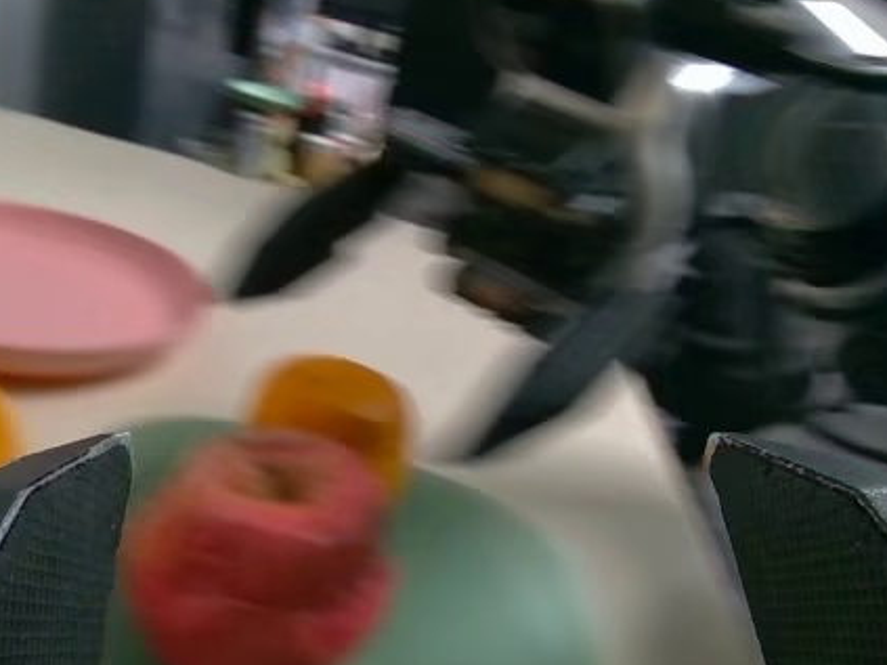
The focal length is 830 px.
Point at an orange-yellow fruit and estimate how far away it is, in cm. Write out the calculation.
Pixel: (330, 414)
Endpoints: (267, 375), (412, 446)
Apparent size = sqrt((412 - 267)^2 + (446 - 375)^2) = 161 px
Real size ≈ 6.2 cm
Depth = focal length * real size / apparent size = 830 * 6.2 / 161 = 32.0 cm
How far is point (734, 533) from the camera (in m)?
0.094
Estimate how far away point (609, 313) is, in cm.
21.3
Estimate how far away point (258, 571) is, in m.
0.212
